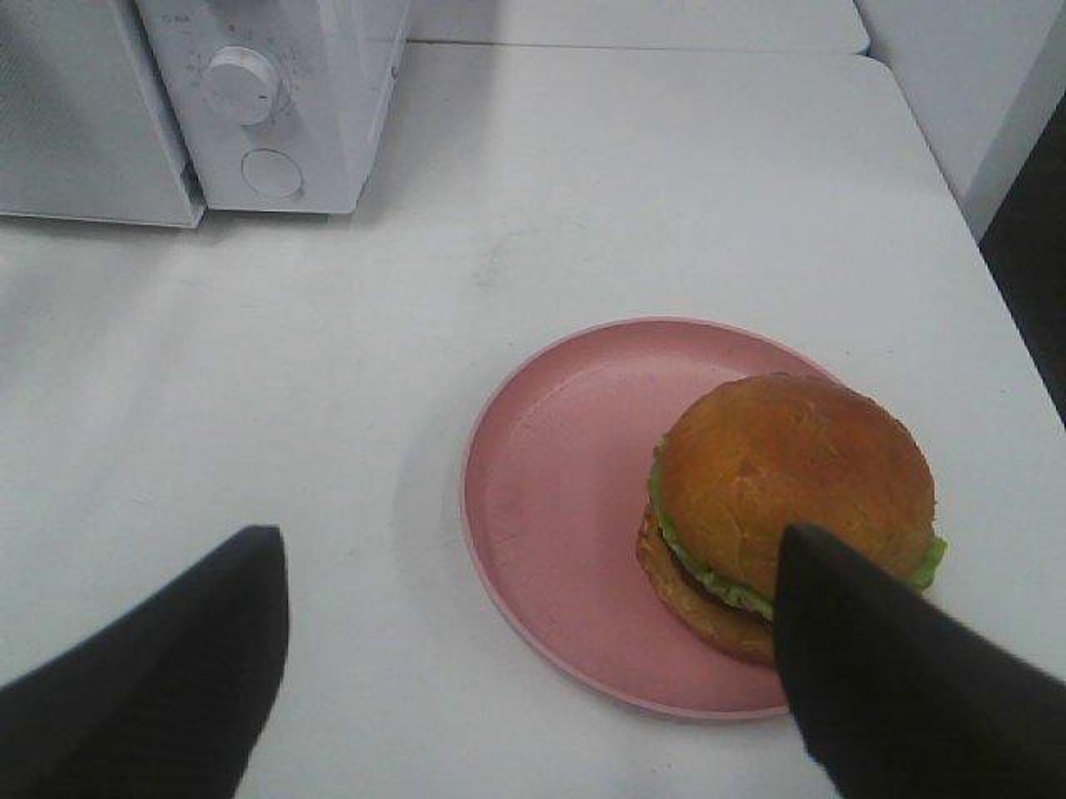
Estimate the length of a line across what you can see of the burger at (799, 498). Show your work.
Actual span ≈ 12.2 cm
Endpoints: (647, 573), (913, 442)
Apparent span = √((913 − 647)² + (573 − 442)²) = 297 px
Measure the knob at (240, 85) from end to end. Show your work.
Actual span ≈ 3.9 cm
Endpoints: (224, 116), (259, 53)
Apparent span = √((259 − 224)² + (116 − 53)²) = 72 px
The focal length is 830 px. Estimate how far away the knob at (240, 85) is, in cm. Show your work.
Distance from the camera = focal length × actual span / apparent span = 830 × 3.9 / 72 = 45.0 cm
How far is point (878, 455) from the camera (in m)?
0.30
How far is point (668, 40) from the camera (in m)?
0.70
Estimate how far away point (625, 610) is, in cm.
36.9
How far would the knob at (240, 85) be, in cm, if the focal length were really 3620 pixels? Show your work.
Distance from the camera = focal length × actual span / apparent span = 3620 × 3.9 / 72 = 196.1 cm
